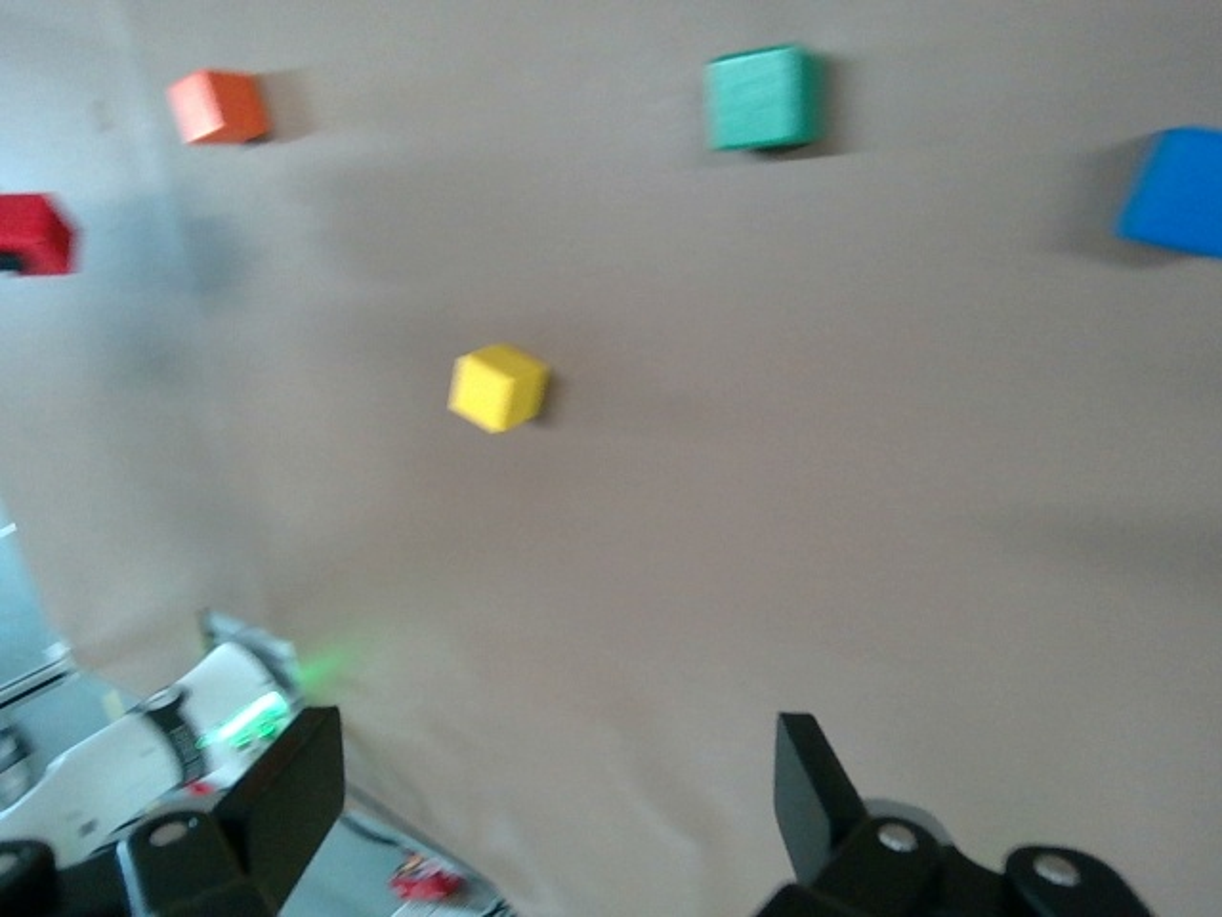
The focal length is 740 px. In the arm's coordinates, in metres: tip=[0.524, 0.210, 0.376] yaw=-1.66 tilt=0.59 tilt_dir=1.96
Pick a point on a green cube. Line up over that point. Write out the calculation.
Green cube: pixel (760, 94)
Where the gripper would land: (896, 363)
Gap right in the picture ≈ -0.082 m
Gap up in the picture ≈ 0.156 m
Picture right, in the arm's axes = (cos(yaw), sin(yaw)) = (cos(-1.66), sin(-1.66)) = (-0.089, -0.996)
Picture up, in the arm's axes = (-sin(yaw), cos(yaw)) = (0.996, -0.089)
Move = gap right * picture right + gap up * picture up = -0.082 * (-0.089, -0.996) + 0.156 * (0.996, -0.089) = (0.163, 0.068) m
Goal = tip + move = (0.524, 0.210) + (0.163, 0.068) = (0.687, 0.278) m
Distance to move = sqrt(0.163^2 + 0.068^2) = 0.177 m
Lined up before moving (within 0.02 m)? 0.177 >= 0.02, so no
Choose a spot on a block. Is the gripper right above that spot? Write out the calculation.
Block: pixel (1173, 211)
Where the gripper would land: (896, 363)
Gap right in the picture ≈ 0.120 m
Gap up in the picture ≈ 0.098 m
Picture right, in the arm's axes = (cos(yaw), sin(yaw)) = (cos(-1.66), sin(-1.66)) = (-0.089, -0.996)
Picture up, in the arm's axes = (-sin(yaw), cos(yaw)) = (0.996, -0.089)
Move = gap right * picture right + gap up * picture up = 0.120 * (-0.089, -0.996) + 0.098 * (0.996, -0.089) = (0.087, -0.128) m
Goal = tip + move = (0.524, 0.210) + (0.087, -0.128) = (0.611, 0.082) m
Distance to move = sqrt(0.087^2 + (-0.128)^2) = 0.155 m
Lined up (within 0.02 m)? 0.155 >= 0.02, so no
